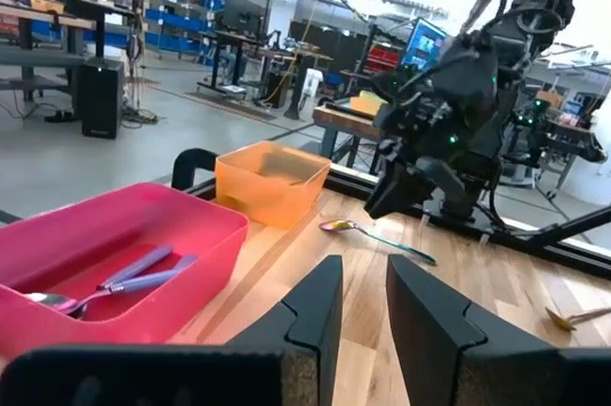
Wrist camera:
If the handle at (162, 251) is dragged toward the spoon at (337, 226), which side of the handle at (162, 251) trails, left or right? -> left
With pixel x increasing to the right, is the handle at (162, 251)'s x-coordinate minus the image centre's x positive or negative? -> negative
